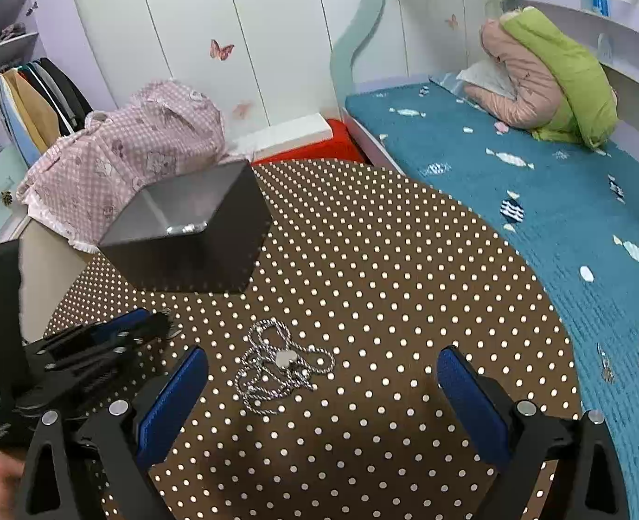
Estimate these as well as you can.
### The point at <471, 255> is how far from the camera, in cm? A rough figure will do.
Its depth is about 20 centimetres.

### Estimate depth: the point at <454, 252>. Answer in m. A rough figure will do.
The depth is 0.20 metres.

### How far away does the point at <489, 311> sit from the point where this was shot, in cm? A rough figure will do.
16 centimetres.

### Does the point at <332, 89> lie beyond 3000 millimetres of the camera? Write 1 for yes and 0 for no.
0

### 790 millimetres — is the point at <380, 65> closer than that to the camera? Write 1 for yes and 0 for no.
0

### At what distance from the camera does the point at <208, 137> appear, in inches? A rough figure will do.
42 inches, roughly.

